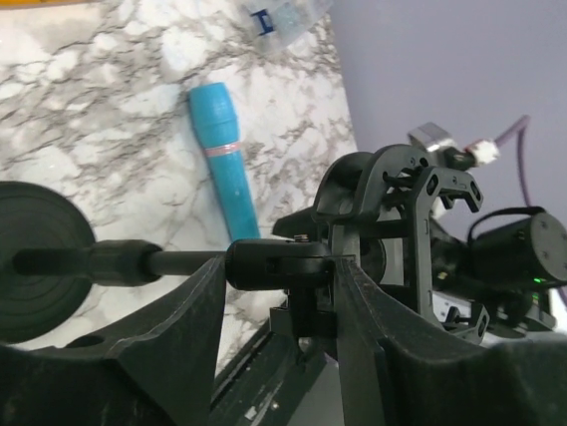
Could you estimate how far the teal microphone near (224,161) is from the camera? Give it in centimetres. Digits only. 41.1
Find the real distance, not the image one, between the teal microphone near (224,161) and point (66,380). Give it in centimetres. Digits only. 37.4
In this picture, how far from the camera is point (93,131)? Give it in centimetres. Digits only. 32.7
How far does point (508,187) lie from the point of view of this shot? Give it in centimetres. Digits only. 69.6
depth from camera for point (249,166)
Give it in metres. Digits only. 0.493
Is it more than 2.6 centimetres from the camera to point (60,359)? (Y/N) Y
